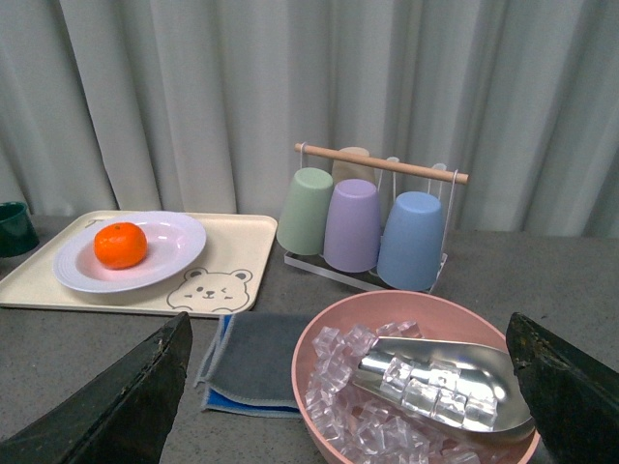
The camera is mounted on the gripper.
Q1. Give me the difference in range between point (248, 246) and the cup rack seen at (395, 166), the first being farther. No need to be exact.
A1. about 5 inches

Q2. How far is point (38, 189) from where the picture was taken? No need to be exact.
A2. about 29 inches

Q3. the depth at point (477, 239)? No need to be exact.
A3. about 27 inches

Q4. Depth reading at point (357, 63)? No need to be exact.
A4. about 24 inches

